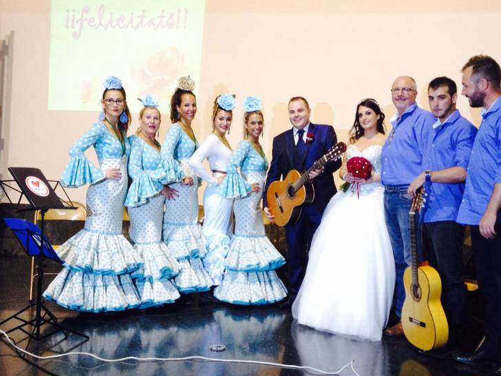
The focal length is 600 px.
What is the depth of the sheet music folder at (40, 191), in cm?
373.6
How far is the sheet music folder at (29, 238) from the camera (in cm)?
383.6
